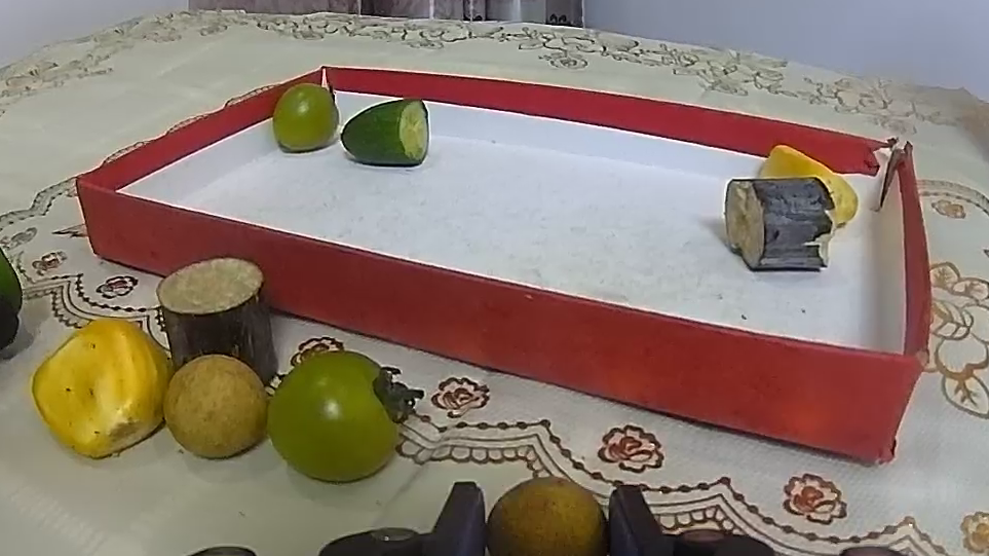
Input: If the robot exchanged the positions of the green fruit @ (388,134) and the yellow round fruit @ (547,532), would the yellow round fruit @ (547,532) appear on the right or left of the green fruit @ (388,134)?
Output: left
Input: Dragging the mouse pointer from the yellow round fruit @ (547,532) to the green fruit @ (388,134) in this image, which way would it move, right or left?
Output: left
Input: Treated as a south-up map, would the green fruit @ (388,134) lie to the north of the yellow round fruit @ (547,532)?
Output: no
